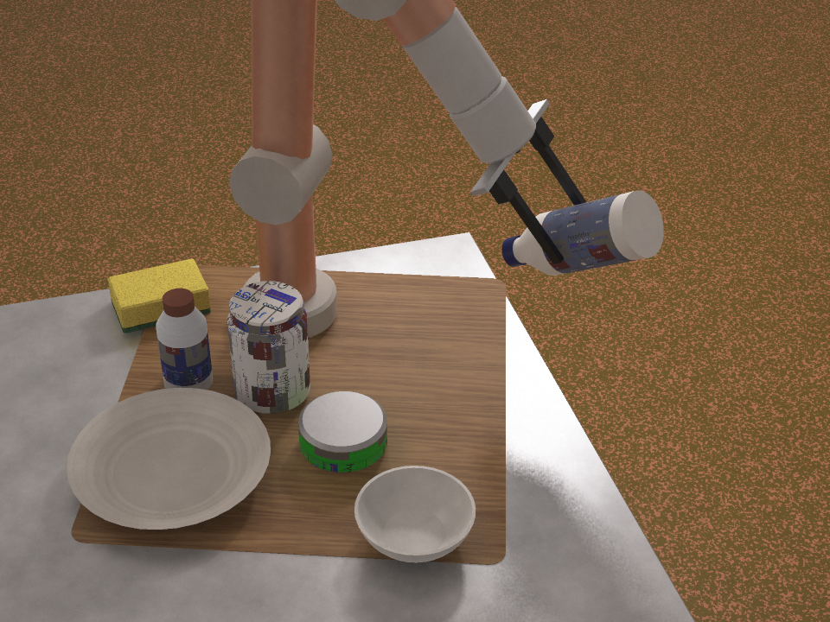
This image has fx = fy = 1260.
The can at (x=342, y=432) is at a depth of 118 centimetres.
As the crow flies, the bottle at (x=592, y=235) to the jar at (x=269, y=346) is 32 centimetres.
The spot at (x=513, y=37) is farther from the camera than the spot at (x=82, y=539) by 217 centimetres.
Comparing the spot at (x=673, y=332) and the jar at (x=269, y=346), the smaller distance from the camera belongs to the jar at (x=269, y=346).
